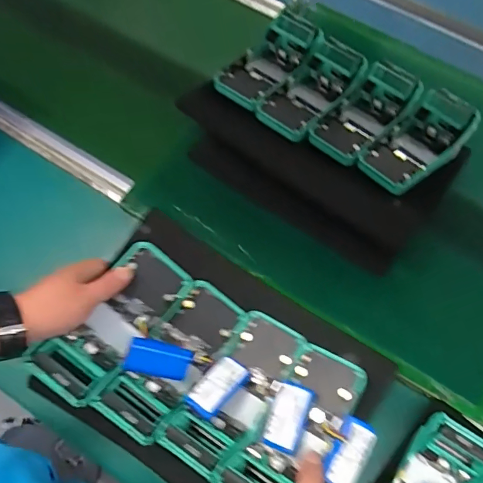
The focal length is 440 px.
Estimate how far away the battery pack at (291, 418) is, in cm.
44.7
